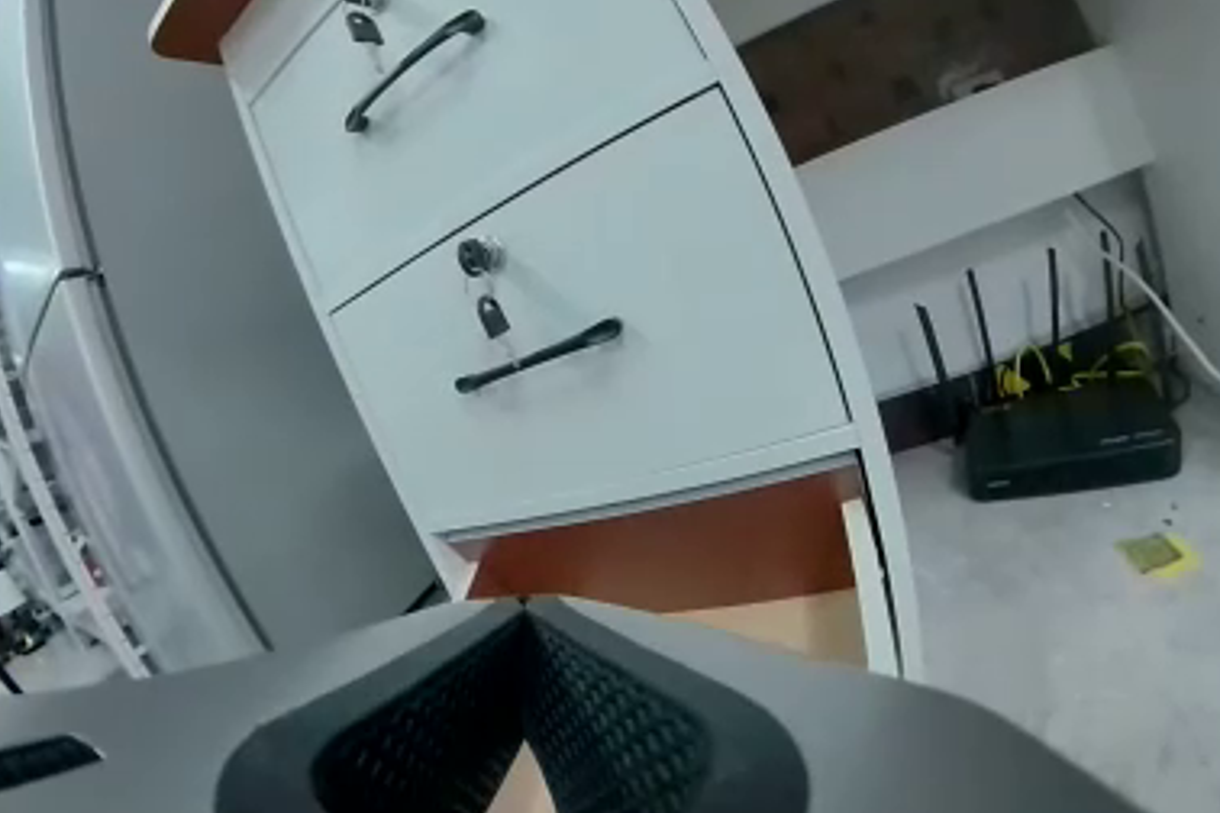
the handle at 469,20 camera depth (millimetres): 225
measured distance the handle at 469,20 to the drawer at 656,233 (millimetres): 149
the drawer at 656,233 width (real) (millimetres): 177
